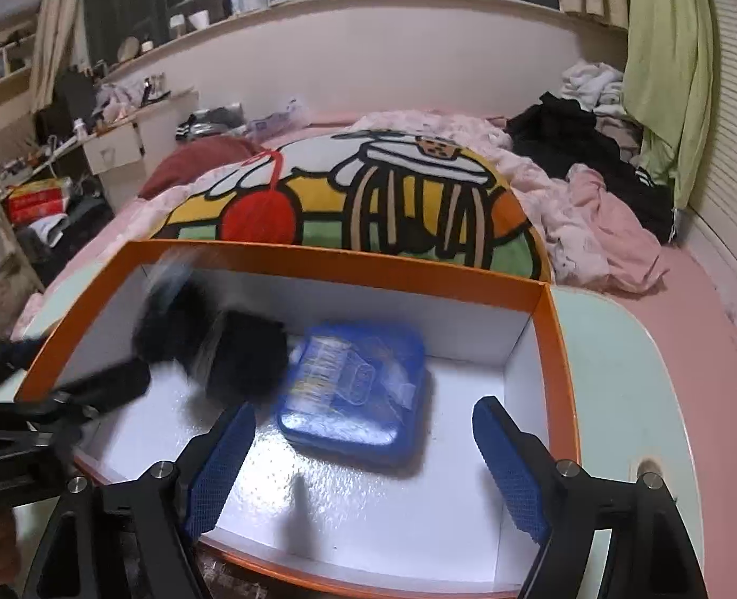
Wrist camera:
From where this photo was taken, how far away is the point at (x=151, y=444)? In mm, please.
132 millimeters
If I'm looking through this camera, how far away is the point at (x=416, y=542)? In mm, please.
105 millimeters
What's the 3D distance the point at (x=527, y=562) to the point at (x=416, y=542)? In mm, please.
47 millimeters
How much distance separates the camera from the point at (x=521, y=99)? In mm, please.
982 millimeters
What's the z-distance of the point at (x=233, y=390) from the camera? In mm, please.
148 millimeters
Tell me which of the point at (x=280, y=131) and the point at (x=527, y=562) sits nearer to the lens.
the point at (x=527, y=562)
